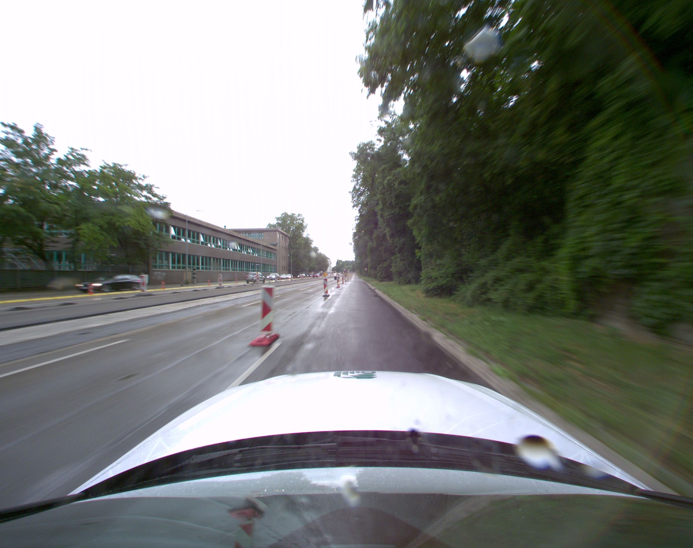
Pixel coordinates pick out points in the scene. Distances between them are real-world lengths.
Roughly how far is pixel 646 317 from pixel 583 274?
4.91 feet

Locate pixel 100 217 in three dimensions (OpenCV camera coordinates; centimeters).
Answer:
(-2364, -506, 2445)

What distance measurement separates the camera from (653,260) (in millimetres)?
4765

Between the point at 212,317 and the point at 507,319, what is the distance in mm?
9059

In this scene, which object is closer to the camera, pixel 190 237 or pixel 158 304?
pixel 158 304

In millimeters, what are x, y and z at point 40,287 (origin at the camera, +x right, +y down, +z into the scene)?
(-26452, 1271, 22051)

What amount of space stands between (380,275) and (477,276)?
2865 centimetres

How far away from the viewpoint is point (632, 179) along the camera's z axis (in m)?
5.11

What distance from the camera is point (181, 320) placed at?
8.49 m

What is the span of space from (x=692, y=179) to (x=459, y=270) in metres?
8.61

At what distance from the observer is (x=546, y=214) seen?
10271 millimetres

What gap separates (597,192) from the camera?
5634 millimetres

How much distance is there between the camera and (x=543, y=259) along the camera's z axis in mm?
8150

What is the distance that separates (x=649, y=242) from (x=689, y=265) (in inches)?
26.4

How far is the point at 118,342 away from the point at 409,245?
1923 centimetres

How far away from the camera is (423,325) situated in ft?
23.4

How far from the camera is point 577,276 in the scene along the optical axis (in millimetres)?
6258

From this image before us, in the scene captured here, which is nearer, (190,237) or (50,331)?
(50,331)

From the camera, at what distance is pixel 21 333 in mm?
6754

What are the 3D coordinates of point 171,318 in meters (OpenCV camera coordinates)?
(-6.25, 1.59, 9.01)

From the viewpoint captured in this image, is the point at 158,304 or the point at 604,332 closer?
the point at 604,332

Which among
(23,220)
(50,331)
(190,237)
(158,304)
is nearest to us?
(50,331)

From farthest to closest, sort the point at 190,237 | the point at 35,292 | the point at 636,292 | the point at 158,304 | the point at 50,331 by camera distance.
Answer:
1. the point at 190,237
2. the point at 35,292
3. the point at 158,304
4. the point at 50,331
5. the point at 636,292
